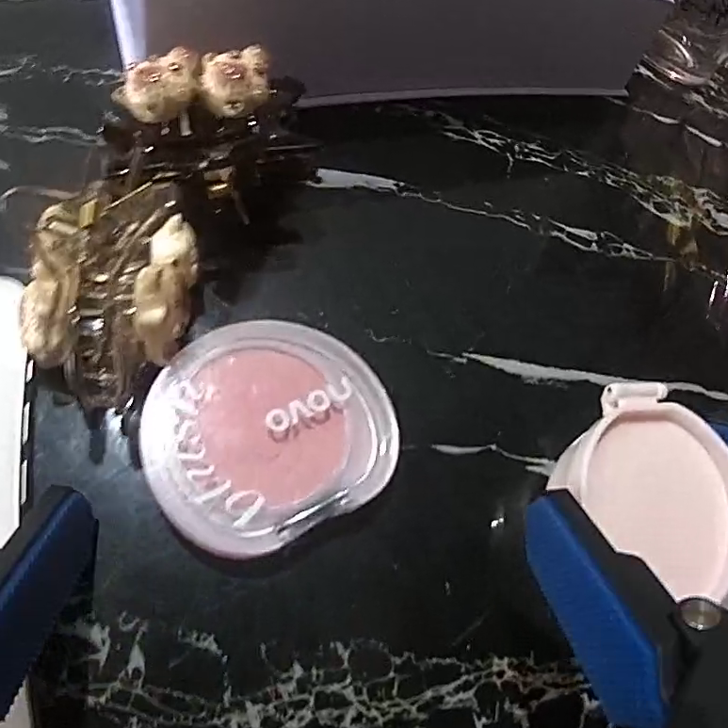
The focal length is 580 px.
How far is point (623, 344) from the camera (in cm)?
16.4
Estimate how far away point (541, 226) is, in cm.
18.2
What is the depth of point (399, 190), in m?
0.179
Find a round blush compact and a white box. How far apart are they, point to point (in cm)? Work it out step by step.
Round blush compact: at (269, 428), depth ≈ 12.3 cm
White box: at (530, 4), depth ≈ 17.7 cm
Difference in the image plane ≈ 16.5 cm
Depth difference = 17.7 − 12.3 = 5.4 cm
Straight-line distance = √(difference in the image plane² + depth difference²) = √(16.5² + 5.4²) = 17.4 cm
